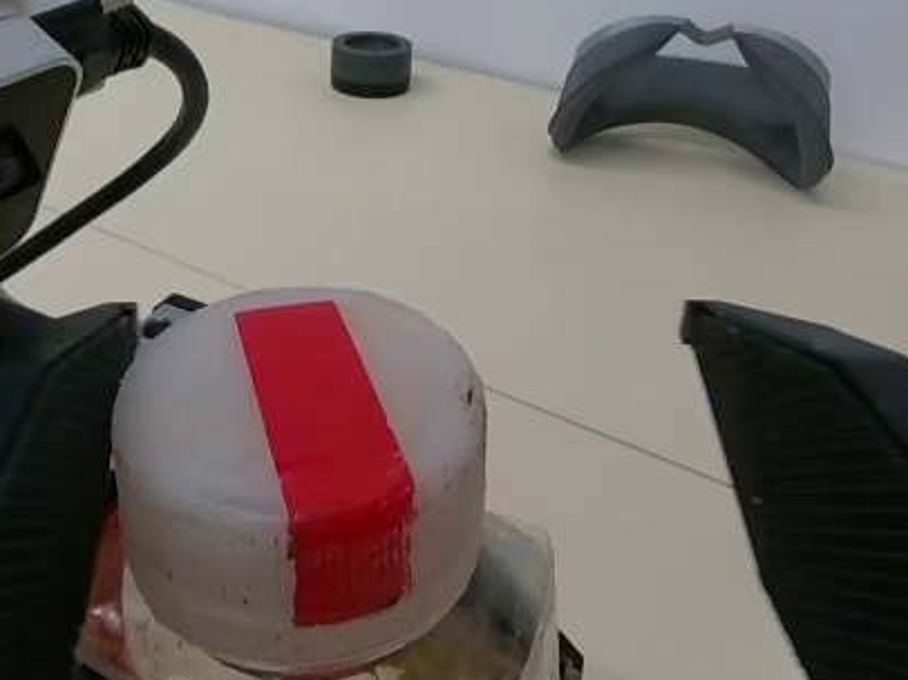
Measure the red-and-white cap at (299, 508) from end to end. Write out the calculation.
True size ≈ 4.3 cm
Edges: (299, 289), (299, 672)
Size in pixels = 672 − 289 = 383 px
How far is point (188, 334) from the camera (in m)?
0.102
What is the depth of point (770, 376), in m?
0.085
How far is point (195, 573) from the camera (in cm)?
8.5
